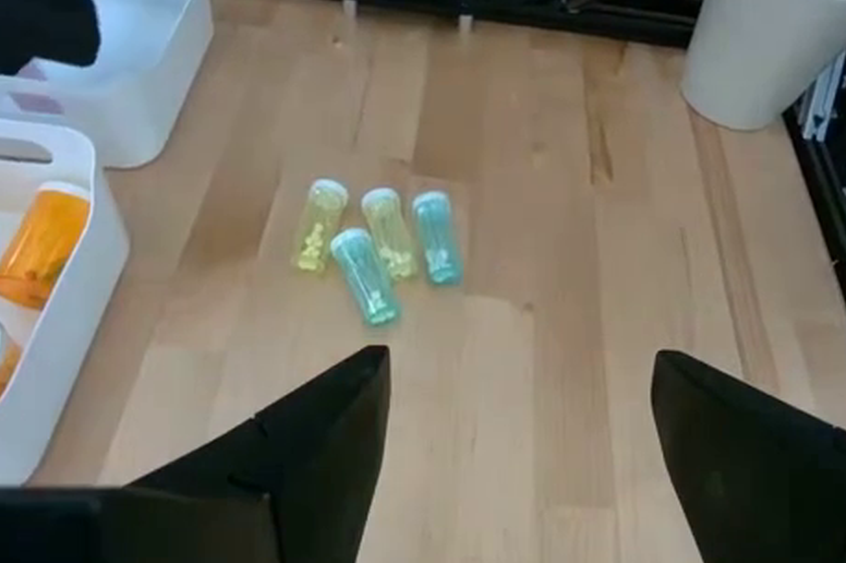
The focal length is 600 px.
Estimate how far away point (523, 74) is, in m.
0.53
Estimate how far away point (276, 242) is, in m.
0.41
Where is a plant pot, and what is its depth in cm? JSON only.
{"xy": [773, 30], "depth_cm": 44.2}
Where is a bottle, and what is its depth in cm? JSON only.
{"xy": [379, 202], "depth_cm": 40.8}
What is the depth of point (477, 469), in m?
0.34
